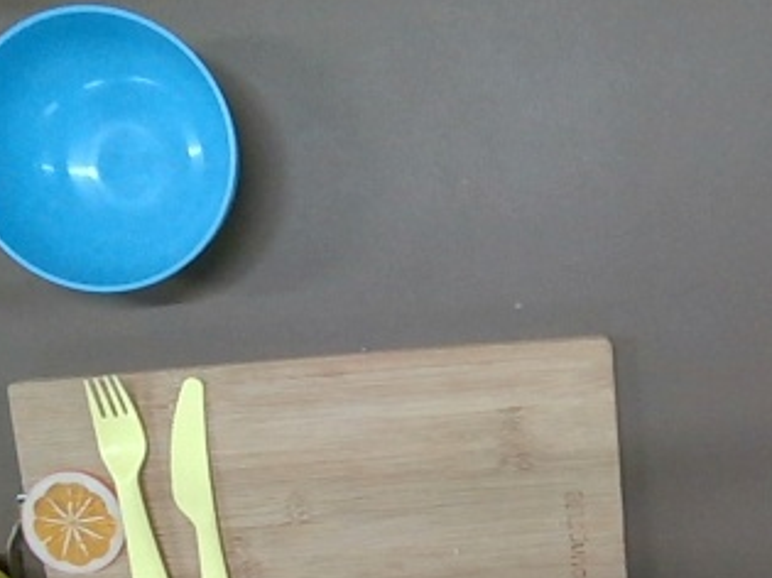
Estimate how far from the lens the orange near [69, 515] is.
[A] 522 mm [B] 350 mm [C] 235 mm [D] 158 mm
[A] 522 mm
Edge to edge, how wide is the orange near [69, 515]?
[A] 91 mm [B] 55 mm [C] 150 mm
[B] 55 mm
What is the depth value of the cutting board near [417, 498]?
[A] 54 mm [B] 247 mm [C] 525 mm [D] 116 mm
[C] 525 mm
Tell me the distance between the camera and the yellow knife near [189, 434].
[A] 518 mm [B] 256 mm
[A] 518 mm
